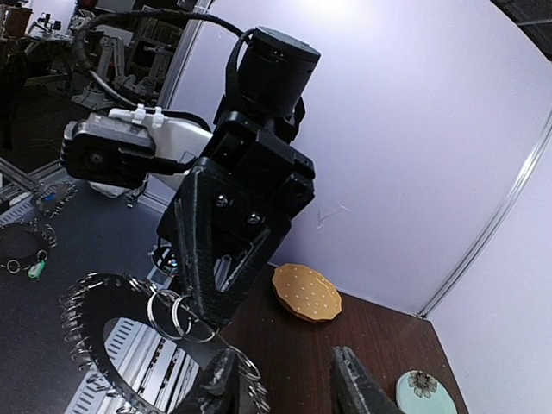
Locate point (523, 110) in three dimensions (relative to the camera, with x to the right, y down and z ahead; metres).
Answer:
(0.718, -0.277, 0.627)

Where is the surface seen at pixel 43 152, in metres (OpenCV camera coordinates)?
(-1.952, -0.434, 1.849)

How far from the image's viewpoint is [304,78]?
0.210 metres

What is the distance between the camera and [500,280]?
66.7 centimetres

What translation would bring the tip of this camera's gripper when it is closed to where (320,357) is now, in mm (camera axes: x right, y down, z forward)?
(84, 267, 465)

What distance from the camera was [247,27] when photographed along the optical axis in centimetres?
59.8

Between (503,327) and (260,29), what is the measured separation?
865 millimetres

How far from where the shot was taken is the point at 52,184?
0.603m

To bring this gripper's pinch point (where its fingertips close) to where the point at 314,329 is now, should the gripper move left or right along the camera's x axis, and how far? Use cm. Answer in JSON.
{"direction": "right", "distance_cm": 7.7}

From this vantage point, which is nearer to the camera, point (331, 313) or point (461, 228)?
point (331, 313)

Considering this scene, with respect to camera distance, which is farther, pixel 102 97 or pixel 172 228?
pixel 102 97

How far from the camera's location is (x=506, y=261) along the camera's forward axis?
67.4cm

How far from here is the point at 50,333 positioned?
32.9 cm

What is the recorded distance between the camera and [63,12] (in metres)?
2.473

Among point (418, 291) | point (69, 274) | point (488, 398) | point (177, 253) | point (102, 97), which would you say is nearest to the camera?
point (177, 253)

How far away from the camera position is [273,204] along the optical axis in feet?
0.568

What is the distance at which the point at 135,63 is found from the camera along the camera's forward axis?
12.455ft

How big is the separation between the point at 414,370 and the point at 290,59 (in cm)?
71.5

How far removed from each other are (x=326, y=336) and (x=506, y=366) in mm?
495

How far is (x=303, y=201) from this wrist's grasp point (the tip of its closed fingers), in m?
0.098

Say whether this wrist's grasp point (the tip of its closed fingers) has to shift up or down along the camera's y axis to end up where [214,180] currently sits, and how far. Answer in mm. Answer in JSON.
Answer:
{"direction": "up", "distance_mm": 68}

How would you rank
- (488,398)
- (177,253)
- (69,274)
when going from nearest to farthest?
(177,253)
(69,274)
(488,398)

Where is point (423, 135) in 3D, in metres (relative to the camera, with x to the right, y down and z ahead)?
(0.372, -0.179, 0.688)

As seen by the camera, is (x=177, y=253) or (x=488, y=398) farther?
(x=488, y=398)

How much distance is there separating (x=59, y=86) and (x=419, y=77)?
4350 mm

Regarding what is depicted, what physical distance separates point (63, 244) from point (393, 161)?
0.802m

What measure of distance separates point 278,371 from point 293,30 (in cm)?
72.4
